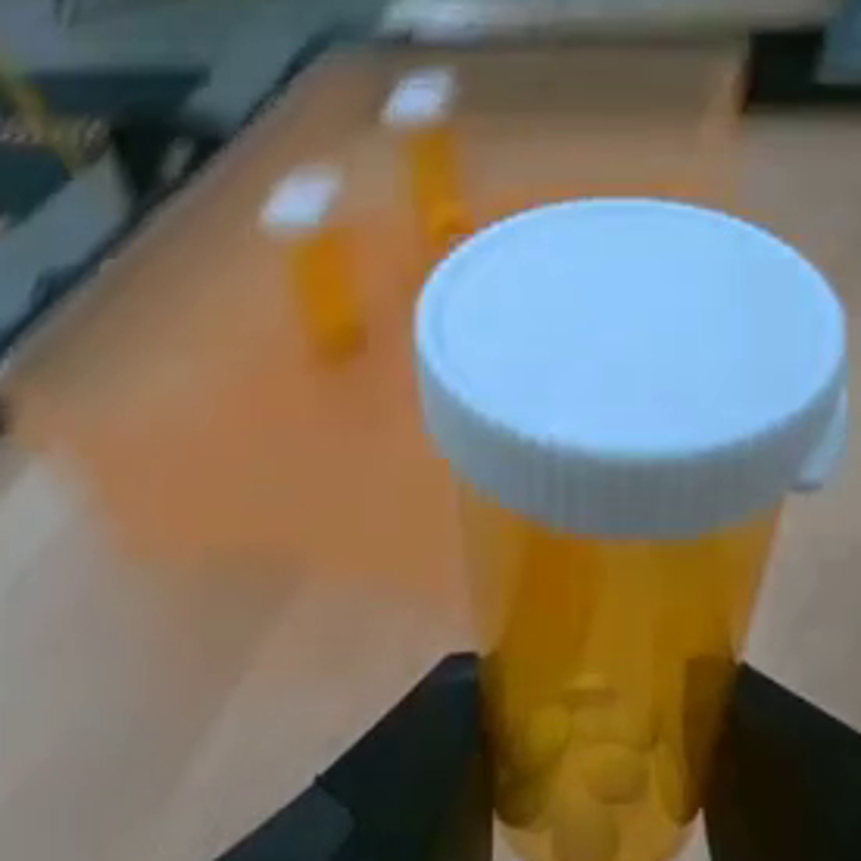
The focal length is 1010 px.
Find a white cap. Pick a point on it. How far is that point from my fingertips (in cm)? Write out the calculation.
Where the fingertips would meet: at (601, 707), depth ~ 11.0 cm
White cap: at (628, 319), depth ~ 6.0 cm
Forward = object depth - fingertip depth = 6.0 - 11.0 = -5.0 cm
Right of the fingertips ~ -0.3 cm
Down from the fingertips ~ -3.2 cm
Total distance = sqrt(forward**2 + right**2 + down**2) = sqrt((-5.0)**2 + (-0.3)**2 + (-3.2)**2) = 5.9 cm
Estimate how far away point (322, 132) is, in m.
0.426
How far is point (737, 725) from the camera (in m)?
0.089
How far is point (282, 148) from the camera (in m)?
0.407
